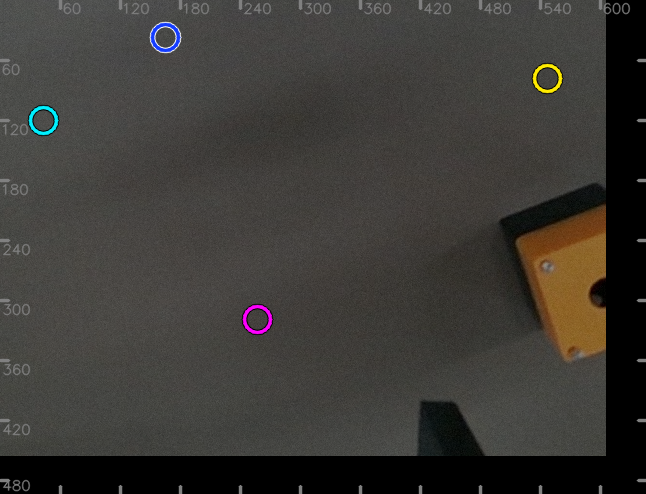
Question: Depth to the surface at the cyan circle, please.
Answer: The surface at the cyan circle sits about 461 mm away.

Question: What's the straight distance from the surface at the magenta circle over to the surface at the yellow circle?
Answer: Straight line: 252 mm.

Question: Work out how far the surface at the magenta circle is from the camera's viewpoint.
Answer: Around 532 mm.

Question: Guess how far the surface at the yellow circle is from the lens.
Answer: Its depth is about 478 mm.

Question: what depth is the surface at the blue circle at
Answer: About 446 mm.

